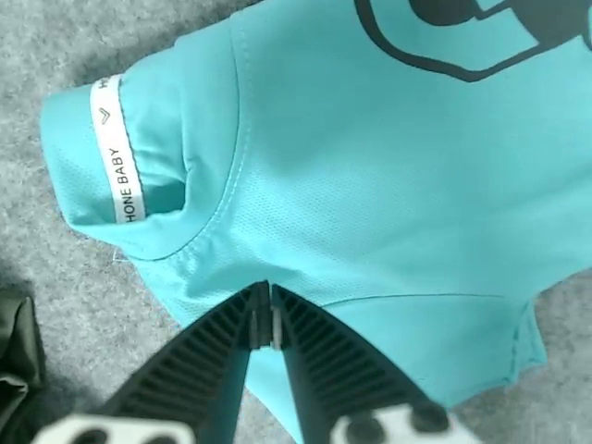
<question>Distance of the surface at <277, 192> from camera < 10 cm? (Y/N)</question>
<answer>N.</answer>
